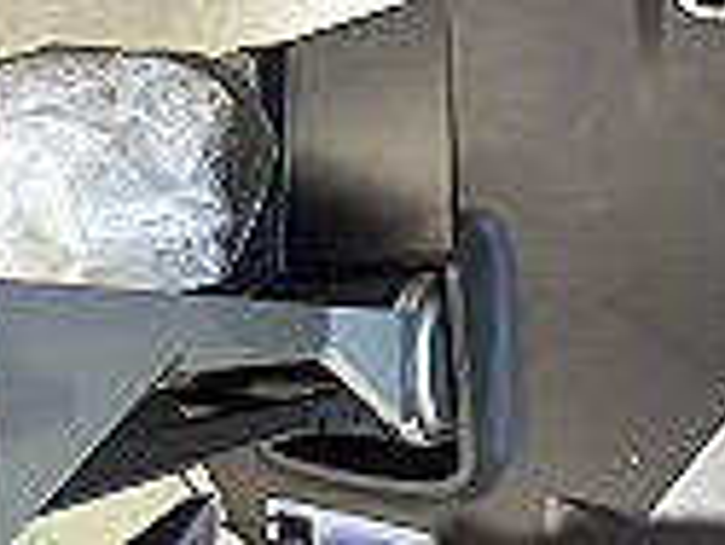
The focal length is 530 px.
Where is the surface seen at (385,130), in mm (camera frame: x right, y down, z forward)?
(20, -132, 490)

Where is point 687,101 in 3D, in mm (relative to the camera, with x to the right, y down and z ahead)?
(209, -111, 361)

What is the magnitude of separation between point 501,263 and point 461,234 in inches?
1.45

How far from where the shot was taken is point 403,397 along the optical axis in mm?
364

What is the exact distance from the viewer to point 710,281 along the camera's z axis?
0.36m

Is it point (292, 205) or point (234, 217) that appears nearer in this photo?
point (234, 217)

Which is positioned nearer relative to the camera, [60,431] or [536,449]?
[60,431]

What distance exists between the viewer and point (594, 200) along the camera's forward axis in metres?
0.38

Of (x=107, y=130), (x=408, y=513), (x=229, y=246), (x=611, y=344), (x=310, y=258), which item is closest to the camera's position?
(x=107, y=130)

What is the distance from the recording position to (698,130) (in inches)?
14.16

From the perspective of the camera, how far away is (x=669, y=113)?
365 mm

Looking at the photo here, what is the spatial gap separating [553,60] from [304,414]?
302 millimetres

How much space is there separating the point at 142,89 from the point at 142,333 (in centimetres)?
18.6

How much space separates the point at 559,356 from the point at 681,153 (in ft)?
0.51

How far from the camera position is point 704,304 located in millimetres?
361

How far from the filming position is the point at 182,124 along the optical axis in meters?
0.30

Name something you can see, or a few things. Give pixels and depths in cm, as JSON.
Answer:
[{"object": "bag", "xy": [78, 176], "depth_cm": 26.6}]

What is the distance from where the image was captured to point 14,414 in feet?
0.42
